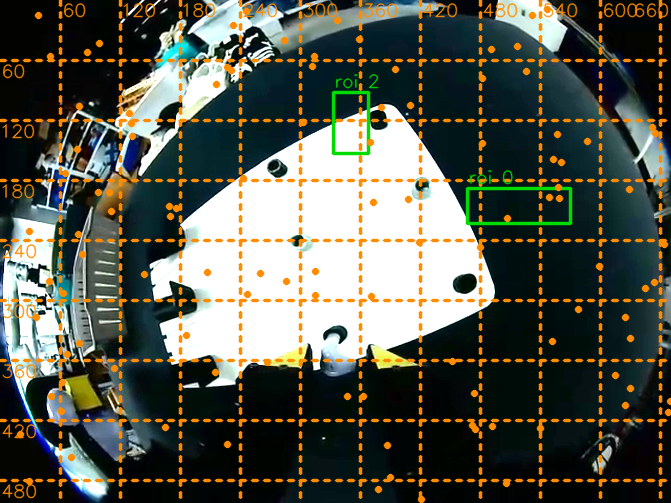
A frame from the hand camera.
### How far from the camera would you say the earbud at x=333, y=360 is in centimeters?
8.8

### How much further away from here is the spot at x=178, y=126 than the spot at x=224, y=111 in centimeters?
23.0

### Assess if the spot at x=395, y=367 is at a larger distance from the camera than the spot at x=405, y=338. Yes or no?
no

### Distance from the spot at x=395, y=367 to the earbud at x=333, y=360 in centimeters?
2.7

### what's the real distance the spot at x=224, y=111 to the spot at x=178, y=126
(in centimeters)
46.4

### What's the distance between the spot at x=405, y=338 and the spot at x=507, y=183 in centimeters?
12.8

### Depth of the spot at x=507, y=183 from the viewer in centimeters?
11.6

